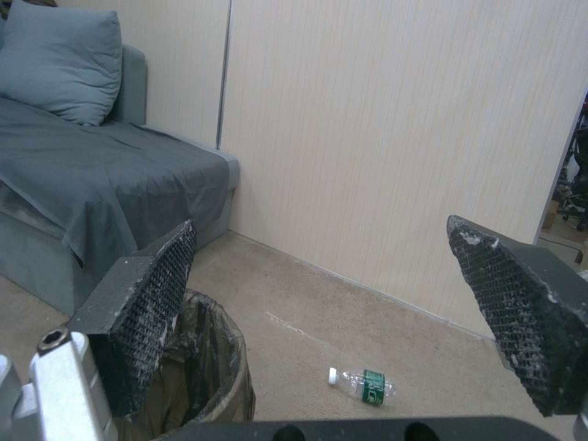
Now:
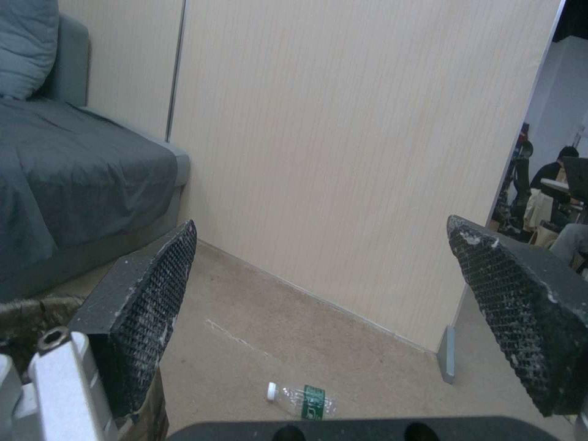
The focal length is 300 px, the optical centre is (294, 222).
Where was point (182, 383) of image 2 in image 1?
[251, 369]
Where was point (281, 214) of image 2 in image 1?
[328, 208]
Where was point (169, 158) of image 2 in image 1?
[222, 164]
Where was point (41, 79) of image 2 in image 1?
[110, 105]
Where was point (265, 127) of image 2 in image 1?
[310, 126]
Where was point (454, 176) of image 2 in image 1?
[507, 156]
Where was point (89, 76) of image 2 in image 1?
[147, 97]
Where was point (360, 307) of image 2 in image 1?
[411, 295]
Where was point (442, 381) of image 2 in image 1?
[503, 367]
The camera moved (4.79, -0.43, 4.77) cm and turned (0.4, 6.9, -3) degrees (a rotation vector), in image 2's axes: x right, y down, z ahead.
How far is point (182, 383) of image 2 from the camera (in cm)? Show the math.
Same point in image 1: (251, 369)
Lens distortion: small, but non-square pixels can throw off triangulation
Depth ≈ 74.3 cm
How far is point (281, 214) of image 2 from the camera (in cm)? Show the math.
Same point in image 1: (328, 208)
Lens distortion: small
With the camera's turn undone = (328, 208) rotated by (-0.4, -6.9, 3) degrees = (292, 211)
Disparity in x = 292 - 281 = 11 px
Pixels from centre = 292 - 294 = -2 px
Depth = (focal length × move right - pixels from centre × move ahead) / disparity = (300 × 4.79 - (-2) × 4.77) / 11 = (1437 - (-9.54)) / 11 = 1446.54 / 11 = 131.5 cm
